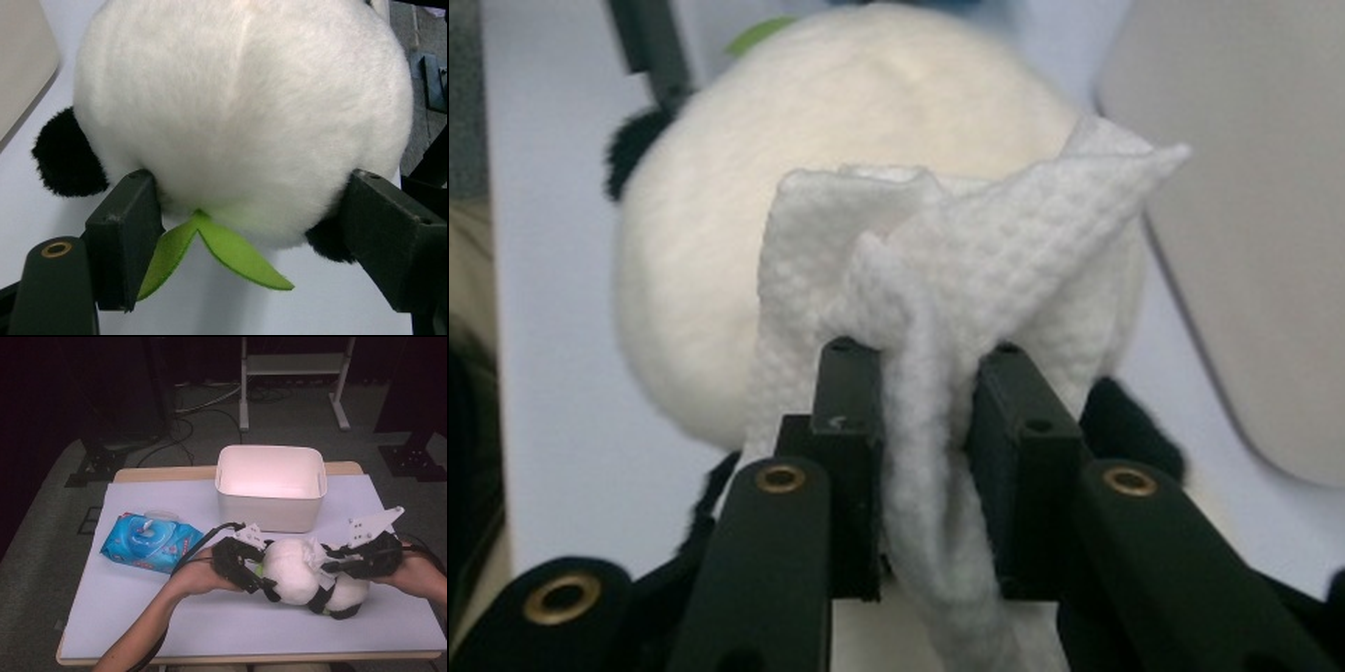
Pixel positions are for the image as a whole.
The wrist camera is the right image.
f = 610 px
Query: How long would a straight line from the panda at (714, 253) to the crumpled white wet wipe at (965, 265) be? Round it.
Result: Approx. 7cm.
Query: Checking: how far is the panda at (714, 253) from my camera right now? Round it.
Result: Approx. 14cm.
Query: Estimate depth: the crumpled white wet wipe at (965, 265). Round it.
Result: Approx. 10cm.
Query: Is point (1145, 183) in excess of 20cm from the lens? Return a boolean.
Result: False
